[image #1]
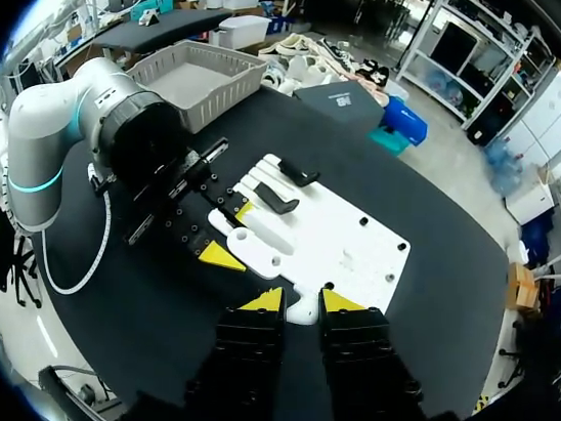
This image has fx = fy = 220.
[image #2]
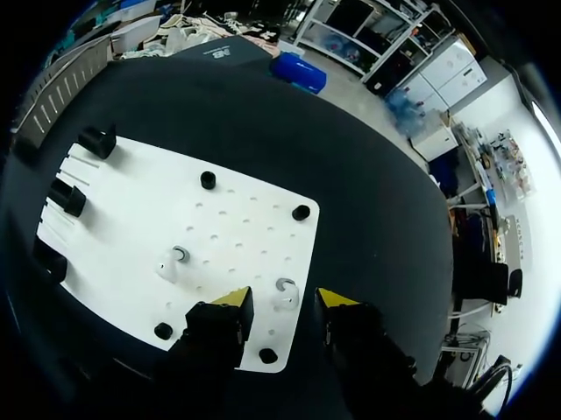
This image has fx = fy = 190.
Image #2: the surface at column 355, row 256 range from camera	17.9 cm
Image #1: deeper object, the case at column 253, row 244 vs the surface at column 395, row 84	the surface at column 395, row 84
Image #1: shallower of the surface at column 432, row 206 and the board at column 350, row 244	the board at column 350, row 244
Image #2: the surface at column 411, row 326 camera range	18.7 cm
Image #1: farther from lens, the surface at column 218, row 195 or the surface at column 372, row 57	the surface at column 372, row 57
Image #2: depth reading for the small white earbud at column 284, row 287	13.4 cm
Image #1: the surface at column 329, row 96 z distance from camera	69.3 cm
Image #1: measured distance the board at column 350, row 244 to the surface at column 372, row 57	342.6 cm
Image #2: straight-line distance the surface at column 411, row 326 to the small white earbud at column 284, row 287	21.8 cm
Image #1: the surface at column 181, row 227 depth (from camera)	16.6 cm
